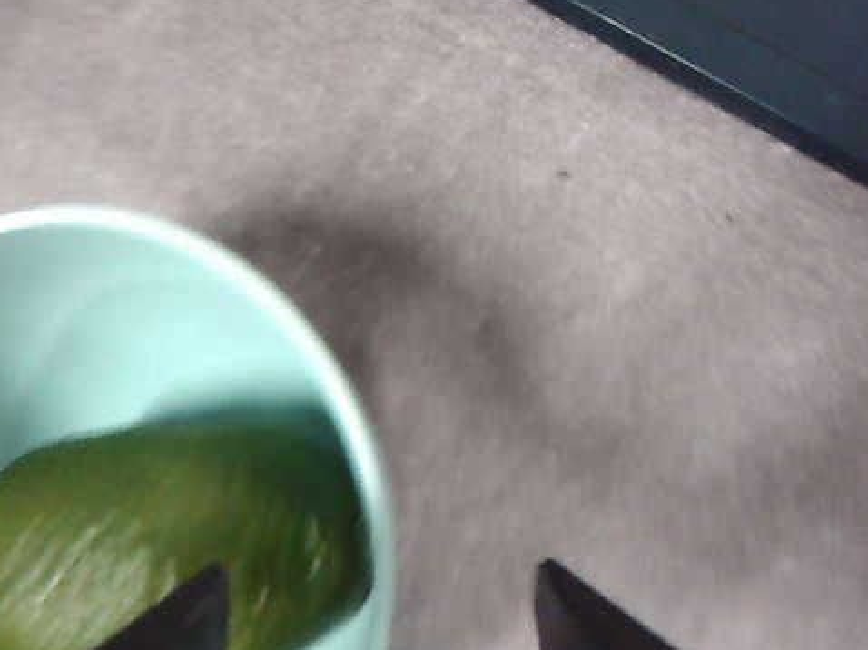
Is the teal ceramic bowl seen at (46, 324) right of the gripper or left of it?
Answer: left
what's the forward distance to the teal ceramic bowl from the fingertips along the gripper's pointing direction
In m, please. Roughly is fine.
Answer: ~0.06 m
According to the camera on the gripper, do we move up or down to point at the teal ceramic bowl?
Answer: up
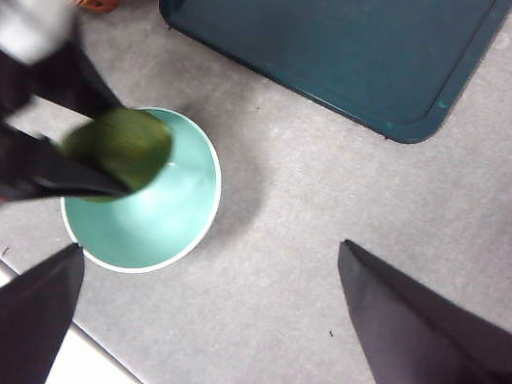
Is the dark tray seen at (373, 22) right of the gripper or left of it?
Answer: right
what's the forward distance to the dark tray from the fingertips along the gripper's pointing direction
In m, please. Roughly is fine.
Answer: ~0.27 m
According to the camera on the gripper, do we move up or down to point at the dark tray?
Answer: up
